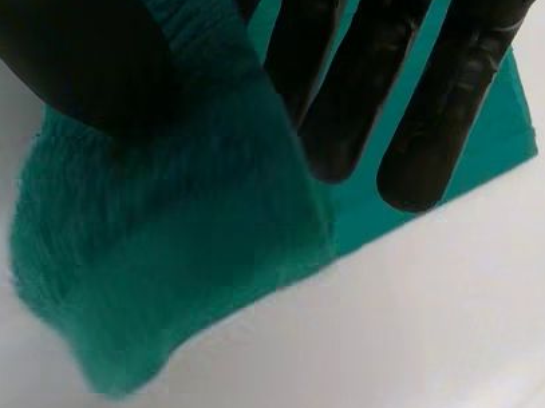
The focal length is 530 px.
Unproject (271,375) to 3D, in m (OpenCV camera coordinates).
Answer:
(-0.001, 0.085, 0.263)

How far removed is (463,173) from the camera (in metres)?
0.327

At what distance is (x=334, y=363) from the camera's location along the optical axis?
28.2cm

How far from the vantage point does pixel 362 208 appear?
0.283m

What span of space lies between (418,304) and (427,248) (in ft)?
0.108

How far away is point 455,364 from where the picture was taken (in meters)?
0.330

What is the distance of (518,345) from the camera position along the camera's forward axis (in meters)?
0.360

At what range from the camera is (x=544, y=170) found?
0.365m

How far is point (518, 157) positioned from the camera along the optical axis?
0.352 m

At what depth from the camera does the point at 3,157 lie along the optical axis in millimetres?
189

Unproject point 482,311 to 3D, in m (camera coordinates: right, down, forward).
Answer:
(0.133, 0.068, 0.339)

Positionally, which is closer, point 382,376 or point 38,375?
point 38,375

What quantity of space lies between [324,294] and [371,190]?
6.1 centimetres

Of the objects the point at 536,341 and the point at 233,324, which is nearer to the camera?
the point at 233,324

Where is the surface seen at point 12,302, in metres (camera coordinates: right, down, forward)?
(-0.099, 0.038, 0.198)

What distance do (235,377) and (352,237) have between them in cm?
9.4

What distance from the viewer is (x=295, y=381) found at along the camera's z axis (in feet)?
0.889

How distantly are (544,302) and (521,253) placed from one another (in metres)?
0.044

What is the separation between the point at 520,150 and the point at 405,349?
15.4 cm

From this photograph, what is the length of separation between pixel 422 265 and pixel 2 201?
8.84 inches
